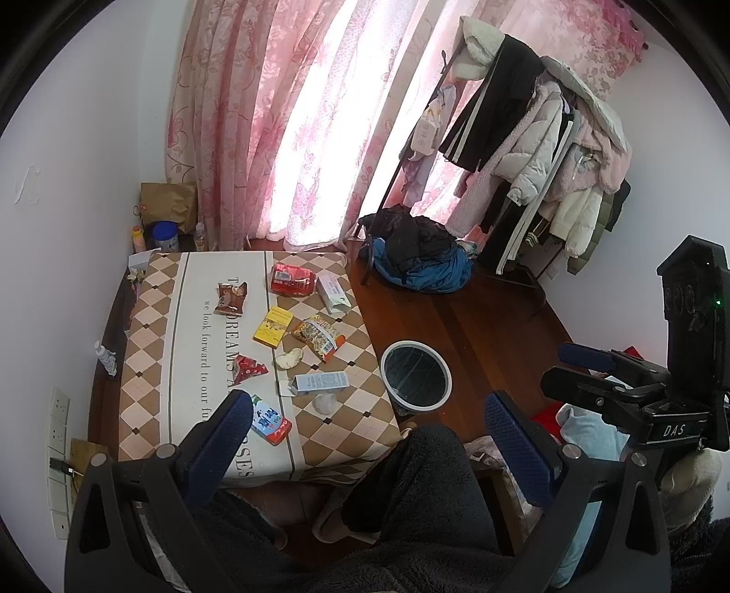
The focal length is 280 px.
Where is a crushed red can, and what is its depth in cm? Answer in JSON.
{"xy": [292, 279], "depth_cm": 62.2}
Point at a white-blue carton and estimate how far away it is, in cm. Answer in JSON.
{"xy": [319, 381], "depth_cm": 50.6}
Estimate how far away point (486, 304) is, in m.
1.649
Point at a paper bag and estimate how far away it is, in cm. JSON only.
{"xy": [166, 205], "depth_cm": 97.8}
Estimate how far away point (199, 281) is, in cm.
59.3
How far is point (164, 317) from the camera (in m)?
0.500
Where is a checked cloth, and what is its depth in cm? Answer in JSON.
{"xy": [150, 356], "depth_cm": 43.4}
